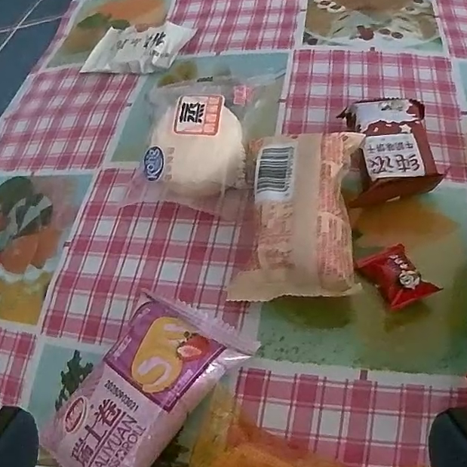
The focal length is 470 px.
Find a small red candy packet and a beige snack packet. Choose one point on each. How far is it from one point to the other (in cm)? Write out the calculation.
Small red candy packet: pixel (389, 268), depth ~ 25.8 cm
Beige snack packet: pixel (301, 241), depth ~ 25.6 cm
Offset in the image plane ~ 5.5 cm
Depth offset = 25.8 - 25.6 = 0.2 cm
Distance = sqrt(offset in the image plane**2 + depth offset**2) = sqrt(5.5**2 + 0.2**2) = 5.5 cm
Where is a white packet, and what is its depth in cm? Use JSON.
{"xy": [125, 50], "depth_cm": 40.6}
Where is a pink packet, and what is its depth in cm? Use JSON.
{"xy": [171, 354], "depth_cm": 24.6}
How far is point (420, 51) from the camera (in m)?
0.36
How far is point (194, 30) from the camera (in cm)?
41.6
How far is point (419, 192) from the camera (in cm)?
28.1
